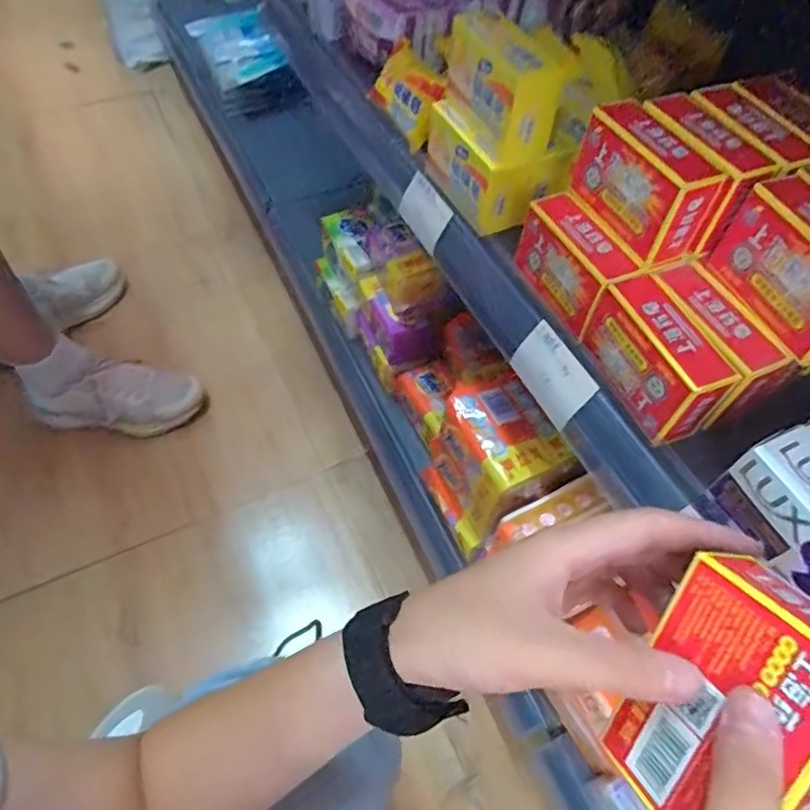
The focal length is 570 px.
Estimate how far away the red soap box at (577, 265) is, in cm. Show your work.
Edge pixels: (537, 200), (621, 278)
True span: about 8.2 cm
Apparent span = sqrt((621 - 537)^2 + (278 - 200)^2) = 115 px
Depth = focal length * true span / apparent span = 570 * 8.2 / 115 = 40.6 cm
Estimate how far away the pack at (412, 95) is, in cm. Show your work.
Edge pixels: (403, 39), (416, 151)
True span: about 10.5 cm
Apparent span = sqrt((416 - 403)^2 + (151 - 39)^2) = 113 px
Depth = focal length * true span / apparent span = 570 * 10.5 / 113 = 53.0 cm
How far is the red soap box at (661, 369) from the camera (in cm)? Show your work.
Edge pixels: (598, 300), (704, 420)
True span: about 10.1 cm
Apparent span = sqrt((704 - 598)^2 + (420 - 300)^2) = 160 px
Depth = focal length * true span / apparent span = 570 * 10.1 / 160 = 36.0 cm
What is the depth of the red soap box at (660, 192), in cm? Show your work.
Edge pixels: (584, 135), (704, 233)
True span: about 10.0 cm
Apparent span = sqrt((704 - 584)^2 + (233 - 135)^2) = 155 px
Depth = focal length * true span / apparent span = 570 * 10.0 / 155 = 36.8 cm
